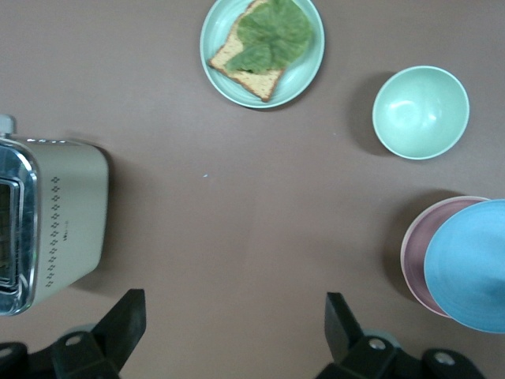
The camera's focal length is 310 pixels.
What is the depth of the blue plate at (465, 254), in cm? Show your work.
True size: about 13.6 cm
Opposite edges: (464, 209), (464, 324)
Apparent size = 324 - 209 = 115 px
Depth = focal length * true size / apparent size = 310 * 13.6 / 115 = 36.7 cm
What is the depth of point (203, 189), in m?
0.555
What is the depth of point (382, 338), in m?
0.106
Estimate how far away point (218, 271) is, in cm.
57.2
